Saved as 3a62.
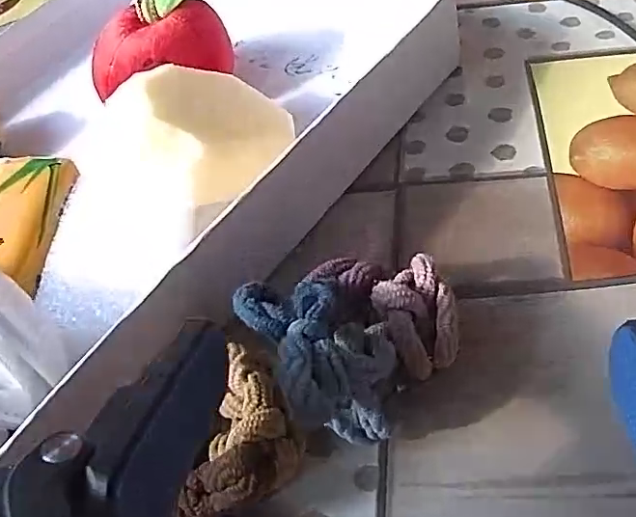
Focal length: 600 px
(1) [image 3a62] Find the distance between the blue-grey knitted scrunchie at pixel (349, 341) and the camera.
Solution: about 0.134 m
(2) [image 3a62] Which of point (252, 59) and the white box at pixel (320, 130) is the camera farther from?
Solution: point (252, 59)
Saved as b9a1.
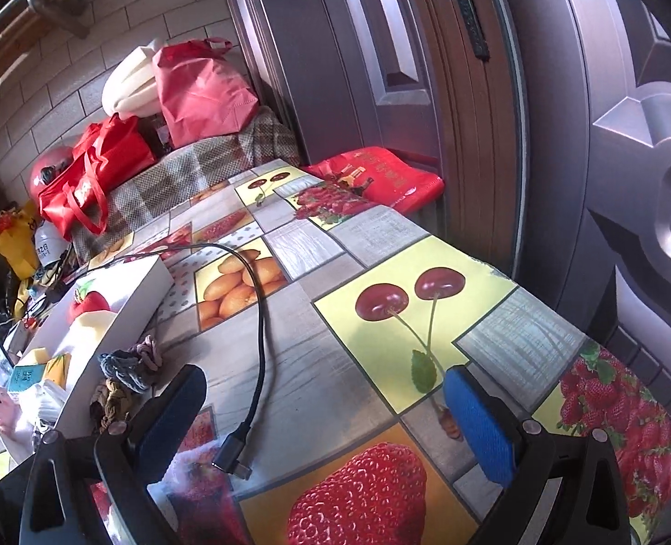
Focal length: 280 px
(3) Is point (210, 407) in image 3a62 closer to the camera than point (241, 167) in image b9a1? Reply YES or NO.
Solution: YES
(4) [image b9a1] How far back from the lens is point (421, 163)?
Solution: about 0.590 m
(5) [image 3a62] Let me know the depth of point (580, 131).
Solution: about 0.205 m
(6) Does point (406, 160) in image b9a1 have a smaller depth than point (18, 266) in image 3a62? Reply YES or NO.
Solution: NO
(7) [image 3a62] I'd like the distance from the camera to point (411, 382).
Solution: about 0.151 m
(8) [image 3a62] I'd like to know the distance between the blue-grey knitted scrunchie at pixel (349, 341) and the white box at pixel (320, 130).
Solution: about 0.076 m
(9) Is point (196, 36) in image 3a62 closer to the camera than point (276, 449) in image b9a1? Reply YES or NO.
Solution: NO
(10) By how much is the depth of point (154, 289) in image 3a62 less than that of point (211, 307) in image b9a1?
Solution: 0.108 m
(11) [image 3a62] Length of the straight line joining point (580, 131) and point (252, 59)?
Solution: about 0.164 m
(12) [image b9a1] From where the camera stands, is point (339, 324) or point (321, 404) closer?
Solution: point (321, 404)
